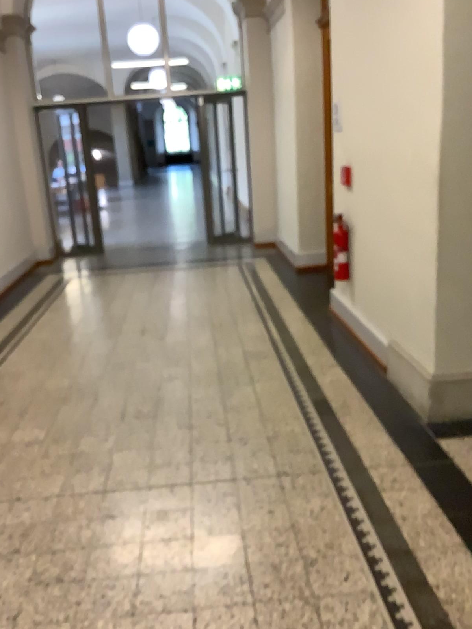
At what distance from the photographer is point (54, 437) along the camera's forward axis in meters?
3.48

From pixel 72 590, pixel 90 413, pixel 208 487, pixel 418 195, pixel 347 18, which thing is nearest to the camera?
pixel 72 590

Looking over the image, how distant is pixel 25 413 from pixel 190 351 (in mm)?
1400

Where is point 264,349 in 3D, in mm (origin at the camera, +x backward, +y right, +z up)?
(-4782, 214, -260)

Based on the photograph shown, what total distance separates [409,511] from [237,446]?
37.9 inches

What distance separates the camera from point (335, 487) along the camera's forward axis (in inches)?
111

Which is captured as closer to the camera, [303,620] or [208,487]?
[303,620]

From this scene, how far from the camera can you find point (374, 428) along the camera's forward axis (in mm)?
3353

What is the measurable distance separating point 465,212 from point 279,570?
1927 millimetres

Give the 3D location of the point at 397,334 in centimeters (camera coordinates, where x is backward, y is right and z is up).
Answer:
(-382, 96, -12)

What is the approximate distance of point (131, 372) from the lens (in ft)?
14.6

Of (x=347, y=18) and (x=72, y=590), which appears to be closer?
(x=72, y=590)

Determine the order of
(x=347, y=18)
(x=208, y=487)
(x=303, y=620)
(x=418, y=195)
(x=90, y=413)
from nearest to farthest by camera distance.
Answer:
(x=303, y=620) → (x=208, y=487) → (x=418, y=195) → (x=90, y=413) → (x=347, y=18)

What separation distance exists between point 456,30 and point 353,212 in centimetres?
184

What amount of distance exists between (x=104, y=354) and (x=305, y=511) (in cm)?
258

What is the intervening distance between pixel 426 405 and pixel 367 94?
2.00 metres

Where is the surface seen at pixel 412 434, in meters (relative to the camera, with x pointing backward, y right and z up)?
(-3.26, 0.90, -0.61)

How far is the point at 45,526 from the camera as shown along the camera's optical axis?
264 centimetres

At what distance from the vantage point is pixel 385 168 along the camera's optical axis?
382 centimetres

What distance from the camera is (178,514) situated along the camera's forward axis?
105 inches

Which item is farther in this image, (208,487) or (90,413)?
(90,413)

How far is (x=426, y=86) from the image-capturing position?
3057 mm

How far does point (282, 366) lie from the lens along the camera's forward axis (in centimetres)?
438
